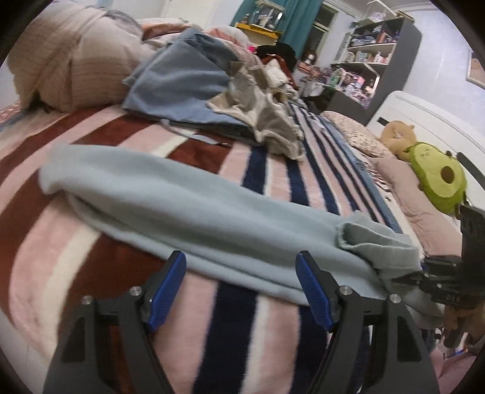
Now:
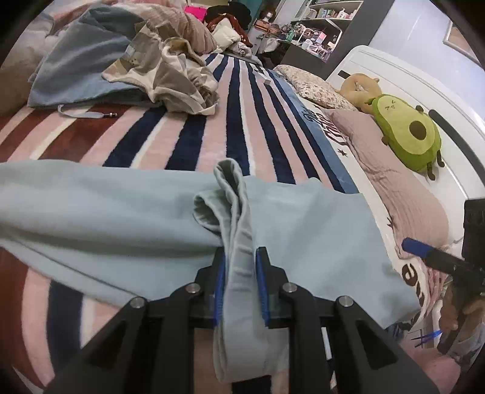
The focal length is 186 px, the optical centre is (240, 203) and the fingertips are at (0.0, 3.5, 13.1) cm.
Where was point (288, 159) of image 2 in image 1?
[357, 203]
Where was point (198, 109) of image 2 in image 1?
[295, 155]
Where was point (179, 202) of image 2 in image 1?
[316, 227]
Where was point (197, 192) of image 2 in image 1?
[331, 223]
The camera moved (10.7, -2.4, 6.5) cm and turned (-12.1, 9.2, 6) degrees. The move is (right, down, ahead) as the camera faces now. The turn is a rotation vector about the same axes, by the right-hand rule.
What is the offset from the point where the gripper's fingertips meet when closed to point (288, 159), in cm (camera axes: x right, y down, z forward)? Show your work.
Same point in image 1: (357, 203)
Lens distortion: too large to triangulate
Estimated depth ≈ 30.2 cm
Right of the camera ≈ 8.0 cm
Down from the camera ≈ -7.5 cm
Offset = (right, down, depth) - fingertips = (8.0, -7.5, 30.2) - (0.0, 3.5, 13.1) = (8.0, -11.0, 17.1) cm
Between the fingers? no
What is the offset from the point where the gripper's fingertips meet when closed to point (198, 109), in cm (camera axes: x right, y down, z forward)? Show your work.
Same point in image 1: (295, 155)
Lens distortion: too large to triangulate
Estimated depth ≈ 26.6 cm
Right of the camera ≈ -6.9 cm
Down from the camera ≈ -15.2 cm
Offset = (right, down, depth) - fingertips = (-6.9, -15.2, 26.6) - (0.0, 3.5, 13.1) = (-6.9, -18.7, 13.5) cm
Between the fingers? no
